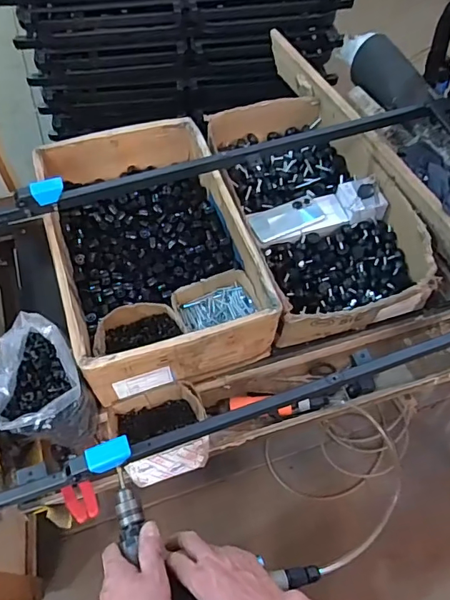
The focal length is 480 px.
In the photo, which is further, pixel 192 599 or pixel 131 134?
pixel 131 134

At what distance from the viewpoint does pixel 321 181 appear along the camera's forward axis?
1142mm

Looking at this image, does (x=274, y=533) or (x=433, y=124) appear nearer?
(x=433, y=124)

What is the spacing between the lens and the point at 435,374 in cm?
95.2

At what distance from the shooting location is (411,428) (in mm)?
1533

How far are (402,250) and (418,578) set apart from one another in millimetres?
1043

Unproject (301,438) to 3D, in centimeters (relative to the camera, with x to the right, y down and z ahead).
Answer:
(24.1, 43.7, 151.9)

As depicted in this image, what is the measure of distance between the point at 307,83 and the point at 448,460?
1.186m

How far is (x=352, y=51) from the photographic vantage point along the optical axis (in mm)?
1275

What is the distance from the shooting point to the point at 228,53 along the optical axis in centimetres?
165.6

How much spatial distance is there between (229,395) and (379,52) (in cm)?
94.5

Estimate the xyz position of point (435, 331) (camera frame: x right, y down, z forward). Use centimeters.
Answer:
(46.4, 6.8, 105.8)

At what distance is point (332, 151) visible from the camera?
3.935ft

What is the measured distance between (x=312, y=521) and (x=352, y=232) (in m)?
0.911

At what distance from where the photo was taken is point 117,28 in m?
1.522

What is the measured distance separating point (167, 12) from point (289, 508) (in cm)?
158.3

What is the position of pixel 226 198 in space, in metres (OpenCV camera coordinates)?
(0.004, -0.198, 0.942)

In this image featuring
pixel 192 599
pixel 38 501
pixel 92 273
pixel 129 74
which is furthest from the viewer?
pixel 129 74

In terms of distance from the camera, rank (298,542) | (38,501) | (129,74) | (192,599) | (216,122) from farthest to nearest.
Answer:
(129,74) > (298,542) > (216,122) > (38,501) > (192,599)

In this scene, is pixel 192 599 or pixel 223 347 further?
pixel 223 347

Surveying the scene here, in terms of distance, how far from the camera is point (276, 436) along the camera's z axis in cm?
152.1

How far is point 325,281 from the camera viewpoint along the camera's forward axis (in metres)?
1.002

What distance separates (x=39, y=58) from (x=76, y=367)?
1257 mm
